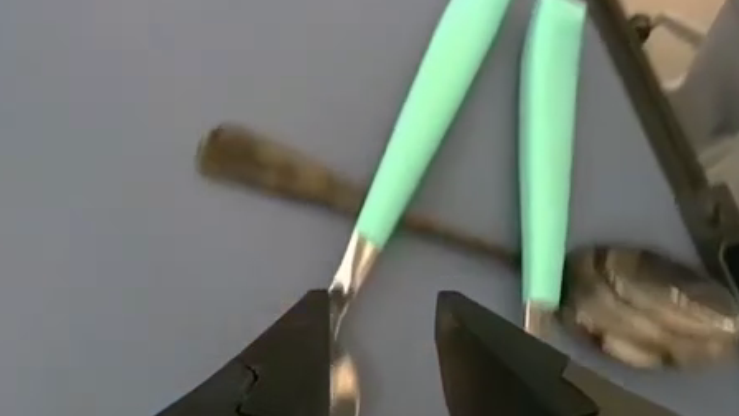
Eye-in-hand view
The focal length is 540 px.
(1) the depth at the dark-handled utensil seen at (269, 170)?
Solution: 16.0 centimeters
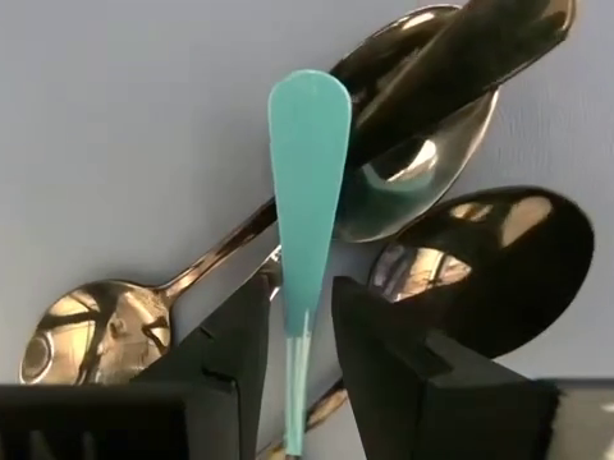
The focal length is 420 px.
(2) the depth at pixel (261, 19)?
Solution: 9.1 centimeters
